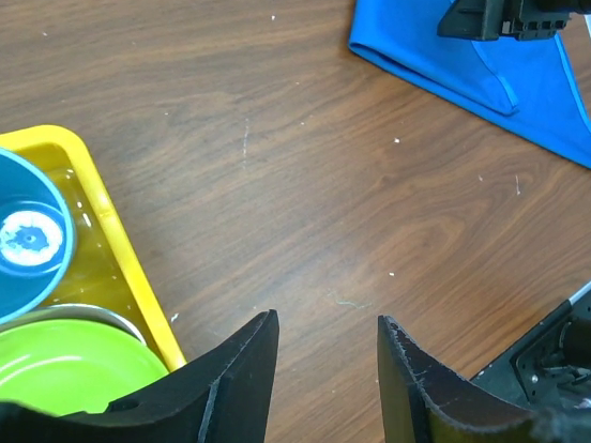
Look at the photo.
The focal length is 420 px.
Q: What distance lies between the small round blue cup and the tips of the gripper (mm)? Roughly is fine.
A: The distance from the fingertips to the small round blue cup is 270 millimeters.
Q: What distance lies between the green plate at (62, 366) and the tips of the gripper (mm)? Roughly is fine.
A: The distance from the fingertips to the green plate is 210 millimeters.
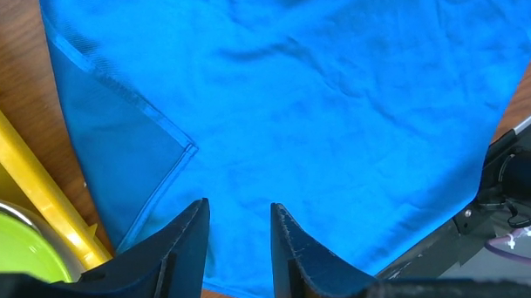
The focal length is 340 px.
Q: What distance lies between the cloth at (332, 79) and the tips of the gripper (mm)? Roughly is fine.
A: The distance from the fingertips to the cloth is 225 millimeters.
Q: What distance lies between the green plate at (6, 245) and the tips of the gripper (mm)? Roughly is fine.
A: The distance from the fingertips to the green plate is 165 millimeters.
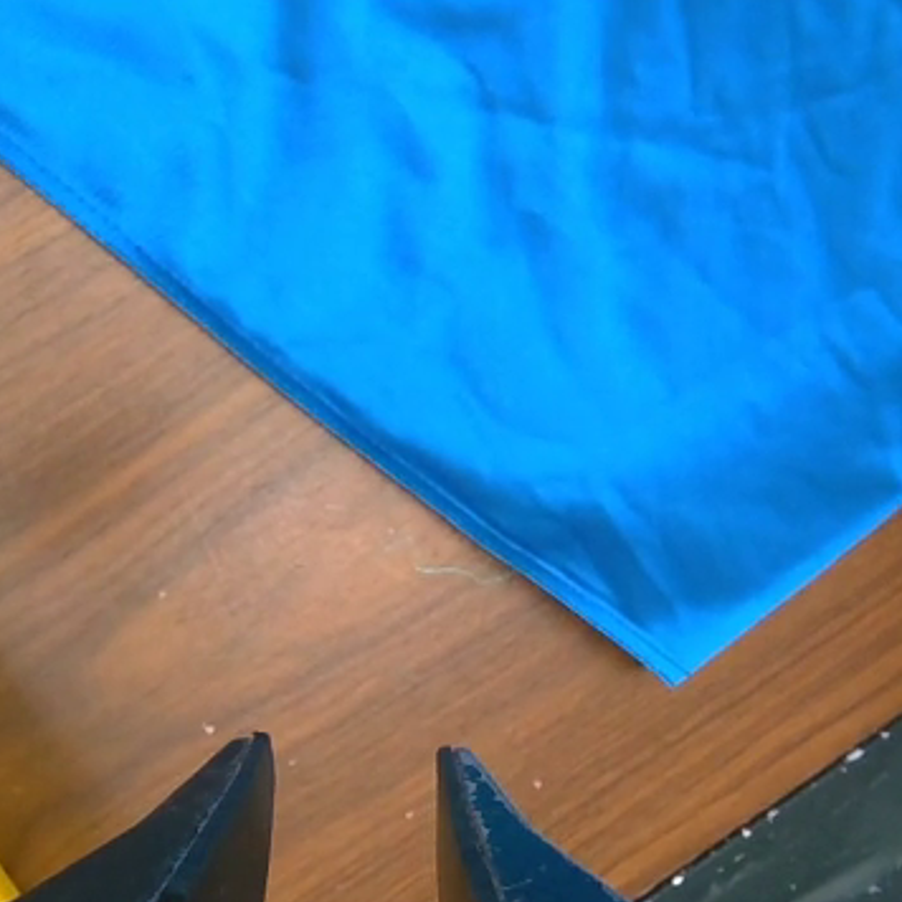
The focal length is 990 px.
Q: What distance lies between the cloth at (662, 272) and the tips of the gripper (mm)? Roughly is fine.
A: The distance from the fingertips to the cloth is 242 millimeters.
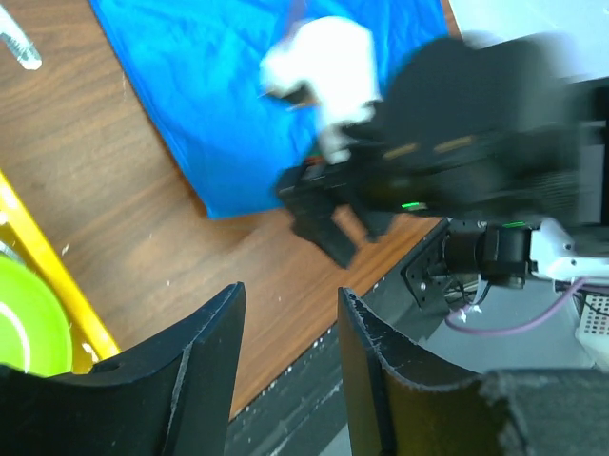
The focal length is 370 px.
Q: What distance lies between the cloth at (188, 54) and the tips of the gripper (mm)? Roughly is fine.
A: The distance from the fingertips to the cloth is 315 millimeters.
